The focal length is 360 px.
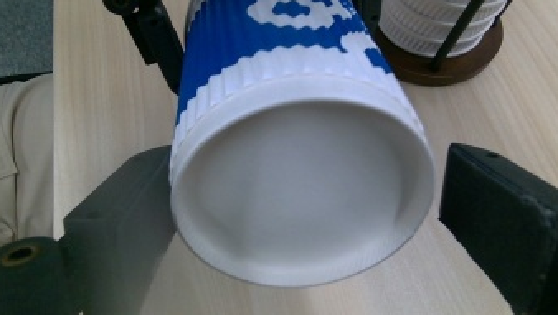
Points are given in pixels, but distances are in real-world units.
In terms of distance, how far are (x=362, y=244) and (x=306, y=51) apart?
5.4 centimetres

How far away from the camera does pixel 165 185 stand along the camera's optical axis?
79 millimetres

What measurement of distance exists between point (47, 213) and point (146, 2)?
27.8 cm

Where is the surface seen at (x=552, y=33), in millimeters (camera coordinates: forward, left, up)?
(271, -210, 95)

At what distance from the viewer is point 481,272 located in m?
0.21

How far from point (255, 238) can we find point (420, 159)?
0.04 metres

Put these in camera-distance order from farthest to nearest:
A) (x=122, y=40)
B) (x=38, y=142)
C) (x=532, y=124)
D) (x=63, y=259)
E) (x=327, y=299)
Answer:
(x=38, y=142), (x=122, y=40), (x=532, y=124), (x=327, y=299), (x=63, y=259)

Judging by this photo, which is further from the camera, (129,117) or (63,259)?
(129,117)

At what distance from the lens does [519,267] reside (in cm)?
7.3

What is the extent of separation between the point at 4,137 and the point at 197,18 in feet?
0.96

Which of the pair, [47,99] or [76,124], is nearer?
[76,124]

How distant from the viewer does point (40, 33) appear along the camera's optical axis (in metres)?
1.11

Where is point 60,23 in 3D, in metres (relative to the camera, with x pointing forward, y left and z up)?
(0.277, 0.173, 0.106)

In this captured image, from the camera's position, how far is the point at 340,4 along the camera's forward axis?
0.10 meters

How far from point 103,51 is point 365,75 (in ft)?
0.82

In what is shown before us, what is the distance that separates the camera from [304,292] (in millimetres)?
204

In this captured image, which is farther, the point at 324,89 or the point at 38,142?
the point at 38,142

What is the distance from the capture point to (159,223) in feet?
0.25

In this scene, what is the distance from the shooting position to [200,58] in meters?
0.09

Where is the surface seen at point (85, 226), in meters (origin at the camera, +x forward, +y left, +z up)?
(0.062, 0.033, -0.012)

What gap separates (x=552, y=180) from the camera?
227 millimetres

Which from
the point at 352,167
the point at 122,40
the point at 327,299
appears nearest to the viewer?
the point at 352,167
